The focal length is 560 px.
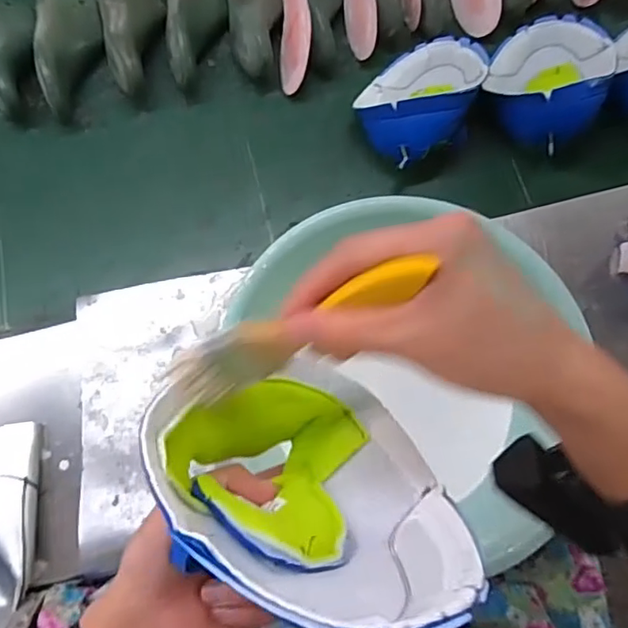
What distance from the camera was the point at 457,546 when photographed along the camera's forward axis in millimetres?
259

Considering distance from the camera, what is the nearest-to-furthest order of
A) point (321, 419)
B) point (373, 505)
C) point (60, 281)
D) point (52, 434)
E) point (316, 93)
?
1. point (373, 505)
2. point (321, 419)
3. point (52, 434)
4. point (60, 281)
5. point (316, 93)

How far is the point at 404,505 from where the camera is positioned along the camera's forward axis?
12.04 inches

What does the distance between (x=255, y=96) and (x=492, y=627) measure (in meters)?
0.601

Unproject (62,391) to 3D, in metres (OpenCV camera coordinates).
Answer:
(-0.254, 0.077, 0.573)

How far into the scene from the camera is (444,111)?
0.606m

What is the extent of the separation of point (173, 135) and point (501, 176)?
406 mm

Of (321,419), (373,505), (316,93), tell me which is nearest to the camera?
(373,505)

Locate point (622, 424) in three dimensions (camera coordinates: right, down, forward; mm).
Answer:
(125, 44, 237)

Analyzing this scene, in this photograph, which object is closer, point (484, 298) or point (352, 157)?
point (484, 298)

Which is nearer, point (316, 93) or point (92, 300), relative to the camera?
point (92, 300)

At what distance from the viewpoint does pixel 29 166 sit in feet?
2.161

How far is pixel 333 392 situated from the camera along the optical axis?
0.352 meters

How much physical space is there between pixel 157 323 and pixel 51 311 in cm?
13.1

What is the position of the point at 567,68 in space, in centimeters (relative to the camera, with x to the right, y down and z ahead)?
(31.3, -30.5, 68.1)

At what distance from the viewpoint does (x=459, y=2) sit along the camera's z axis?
2.392 ft

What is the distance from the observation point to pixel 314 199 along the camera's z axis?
2.179 feet

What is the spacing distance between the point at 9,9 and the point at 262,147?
0.372m

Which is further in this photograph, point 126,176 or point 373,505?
point 126,176

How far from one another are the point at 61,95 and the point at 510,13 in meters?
0.574

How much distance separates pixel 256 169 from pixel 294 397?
39.7 centimetres

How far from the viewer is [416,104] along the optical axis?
1.960 ft

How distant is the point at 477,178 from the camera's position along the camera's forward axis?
2.230 feet
